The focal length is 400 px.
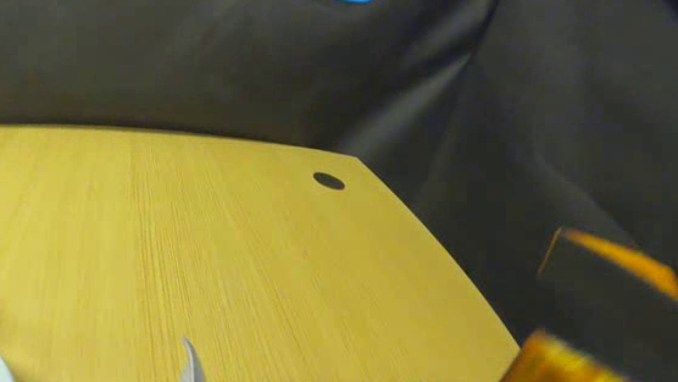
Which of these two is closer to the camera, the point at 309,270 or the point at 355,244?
the point at 309,270

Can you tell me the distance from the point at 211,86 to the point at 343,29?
0.259 m

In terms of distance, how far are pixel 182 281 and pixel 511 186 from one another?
746 millimetres

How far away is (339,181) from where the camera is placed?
652 mm

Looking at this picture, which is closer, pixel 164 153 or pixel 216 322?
pixel 216 322

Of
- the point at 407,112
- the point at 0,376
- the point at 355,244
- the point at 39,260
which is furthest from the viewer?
the point at 407,112

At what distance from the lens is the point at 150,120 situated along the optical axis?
1.877 feet

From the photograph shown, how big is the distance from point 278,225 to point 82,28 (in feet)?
1.395

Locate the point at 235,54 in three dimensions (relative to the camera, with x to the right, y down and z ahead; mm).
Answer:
(-142, -254, 583)

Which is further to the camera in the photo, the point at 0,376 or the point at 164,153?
the point at 164,153

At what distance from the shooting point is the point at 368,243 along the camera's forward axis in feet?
1.617

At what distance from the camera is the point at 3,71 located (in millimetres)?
398

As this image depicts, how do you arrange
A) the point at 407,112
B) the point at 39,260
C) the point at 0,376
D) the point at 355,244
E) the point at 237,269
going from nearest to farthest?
the point at 0,376
the point at 39,260
the point at 237,269
the point at 355,244
the point at 407,112

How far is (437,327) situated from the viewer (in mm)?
394

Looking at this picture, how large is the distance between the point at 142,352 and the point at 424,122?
26.45 inches

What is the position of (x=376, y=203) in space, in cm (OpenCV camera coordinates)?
(6.0, 2.0, 62.4)

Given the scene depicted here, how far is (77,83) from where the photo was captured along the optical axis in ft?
1.565

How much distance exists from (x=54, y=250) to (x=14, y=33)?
0.404 m

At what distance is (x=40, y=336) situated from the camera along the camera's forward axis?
190 millimetres

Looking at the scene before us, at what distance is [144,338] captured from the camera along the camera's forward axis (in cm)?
23.2

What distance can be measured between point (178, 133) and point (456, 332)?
0.529 meters

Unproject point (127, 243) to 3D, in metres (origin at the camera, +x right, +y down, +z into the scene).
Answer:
(-0.194, 0.051, 0.318)

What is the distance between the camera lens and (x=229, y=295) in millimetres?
311
